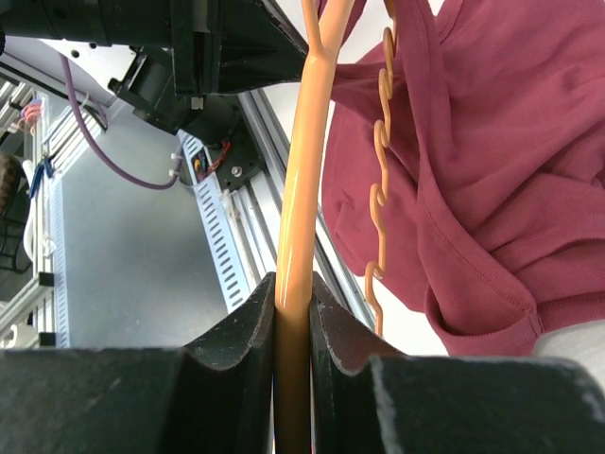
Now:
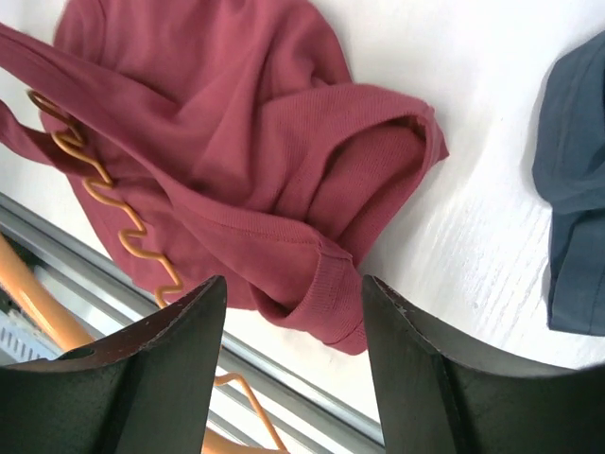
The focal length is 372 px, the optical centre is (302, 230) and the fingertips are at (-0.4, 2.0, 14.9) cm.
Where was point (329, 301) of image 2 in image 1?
[497, 351]
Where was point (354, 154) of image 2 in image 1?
[594, 254]
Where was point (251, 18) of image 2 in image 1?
[574, 105]
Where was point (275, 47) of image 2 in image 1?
[583, 138]
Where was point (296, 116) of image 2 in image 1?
[560, 197]
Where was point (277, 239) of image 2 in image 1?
[486, 282]
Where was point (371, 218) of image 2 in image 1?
[572, 309]
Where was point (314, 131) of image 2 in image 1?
[567, 216]
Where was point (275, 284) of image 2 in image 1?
[453, 306]
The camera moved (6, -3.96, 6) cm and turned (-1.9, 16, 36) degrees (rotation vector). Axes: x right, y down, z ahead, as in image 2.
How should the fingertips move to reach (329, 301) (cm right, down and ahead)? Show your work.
Same point in image 1: (497, 351)
Lens distortion: small
Corrected for the turn = (497, 351) rotated by (1.9, -16, -36) degrees = (409, 234)
Disparity in x = 409 - 329 = 80 px
Pixels from centre = 409 - 302 = 107 px
Depth = (focal length * move right - pixels from centre * move ahead) / disparity = (372 * 6 - 107 * 6) / 80 = (2232 - 642) / 80 = 1590 / 80 = 19.9 cm
Right of the camera = (x - centre x) * depth / focal length = (329 - 302) * 19.9 / 372 = 1.4 cm
Down from the camera = (y - centre y) * depth / focal length = (301 - 230) * 19.9 / 372 = 3.8 cm
From the fingertips = (right, down, depth) - fingertips = (1.4, 3.8, 19.9) - (-0.4, 2.0, 14.9) = (1.8, 1.8, 5.0) cm
Is that point where the fingertips would close? no
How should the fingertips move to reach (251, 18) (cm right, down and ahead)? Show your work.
Same point in image 1: (574, 105)
Lens distortion: small
Corrected for the turn = (574, 105) rotated by (1.9, -16, -36) degrees = (337, 13)
Disparity in x = 337 - 251 = 86 px
Pixels from centre = 337 - 302 = 35 px
Depth = (focal length * move right - pixels from centre * move ahead) / disparity = (372 * 6 - 35 * 6) / 86 = (2232 - 210) / 86 = 2022 / 86 = 23.5 cm
Right of the camera = (x - centre x) * depth / focal length = (251 - 302) * 23.5 / 372 = -3.2 cm
Down from the camera = (y - centre y) * depth / focal length = (18 - 230) * 23.5 / 372 = -13.4 cm
From the fingertips = (right, down, depth) - fingertips = (-3.2, -13.4, 23.5) - (-0.4, 2.0, 14.9) = (-2.8, -15.4, 8.6) cm
Is that point where the fingertips would close? no
